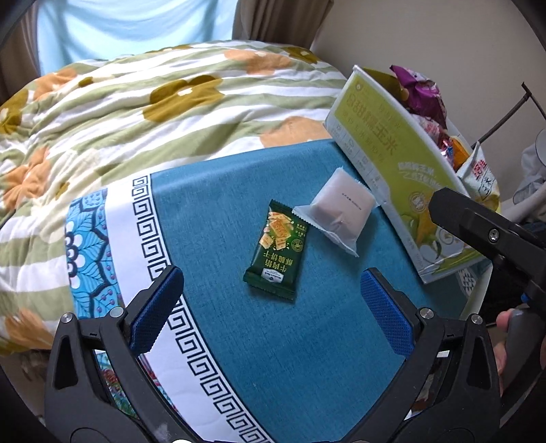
does the dark green cracker packet at (277, 251) exceed 150 mm in distance from the camera
Answer yes or no. Yes
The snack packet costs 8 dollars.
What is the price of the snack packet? The snack packet costs 8 dollars.
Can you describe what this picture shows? A black gripper reaches over a blue cloth holding a small dark green packet and a whitish pouch, with a tipped green and white box of snacks to the right and a flowered bedspread behind.
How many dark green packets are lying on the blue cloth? One
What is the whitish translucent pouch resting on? The blue cloth
